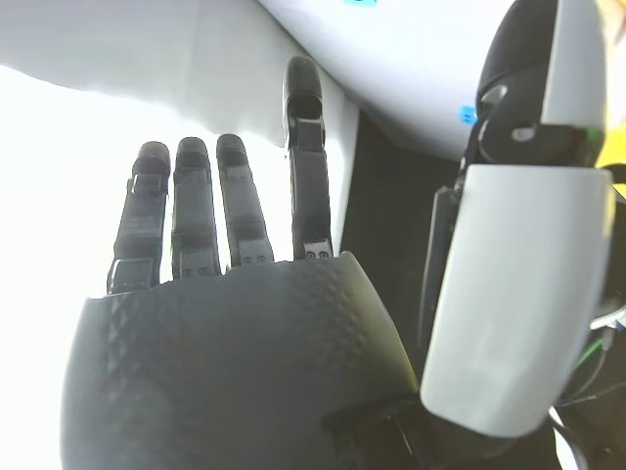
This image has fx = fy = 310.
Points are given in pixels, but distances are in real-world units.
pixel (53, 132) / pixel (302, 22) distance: 12.3 inches.
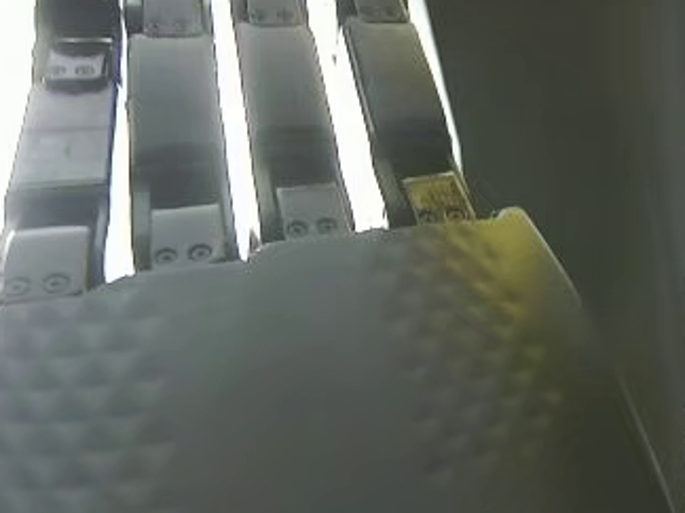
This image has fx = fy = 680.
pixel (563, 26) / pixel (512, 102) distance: 6.2 inches.
